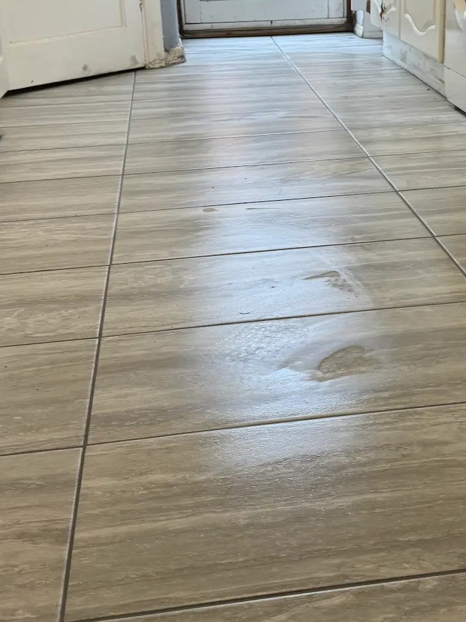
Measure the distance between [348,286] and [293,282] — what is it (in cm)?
10

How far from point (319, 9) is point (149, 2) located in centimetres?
113

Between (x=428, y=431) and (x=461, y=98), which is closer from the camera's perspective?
(x=428, y=431)

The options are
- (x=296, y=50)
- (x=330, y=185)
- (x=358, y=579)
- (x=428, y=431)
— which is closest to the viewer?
(x=358, y=579)

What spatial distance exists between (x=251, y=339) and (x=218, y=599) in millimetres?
576

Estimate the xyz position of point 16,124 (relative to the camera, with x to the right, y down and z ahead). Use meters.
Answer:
(-0.69, -0.60, 3.00)

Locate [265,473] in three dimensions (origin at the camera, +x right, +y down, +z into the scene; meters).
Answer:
(0.04, 0.20, 1.18)

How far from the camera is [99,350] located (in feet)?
4.94

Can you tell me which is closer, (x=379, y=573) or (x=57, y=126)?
(x=379, y=573)

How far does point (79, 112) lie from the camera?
3121 millimetres

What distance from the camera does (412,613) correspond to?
0.94 metres

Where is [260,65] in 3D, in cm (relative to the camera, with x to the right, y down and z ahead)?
(11, -101, 373)

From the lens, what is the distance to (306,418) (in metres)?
1.28

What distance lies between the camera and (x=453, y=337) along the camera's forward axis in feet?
4.80

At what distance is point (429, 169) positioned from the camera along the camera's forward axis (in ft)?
7.51

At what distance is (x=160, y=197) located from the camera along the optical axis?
86.6 inches

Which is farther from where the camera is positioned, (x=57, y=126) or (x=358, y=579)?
(x=57, y=126)

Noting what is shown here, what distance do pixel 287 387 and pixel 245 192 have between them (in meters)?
0.93

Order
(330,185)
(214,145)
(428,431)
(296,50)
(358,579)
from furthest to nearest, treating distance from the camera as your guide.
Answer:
(296,50), (214,145), (330,185), (428,431), (358,579)

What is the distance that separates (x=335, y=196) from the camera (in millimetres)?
2128

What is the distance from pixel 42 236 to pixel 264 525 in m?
1.10

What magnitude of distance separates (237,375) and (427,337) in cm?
31

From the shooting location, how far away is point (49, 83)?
354 cm
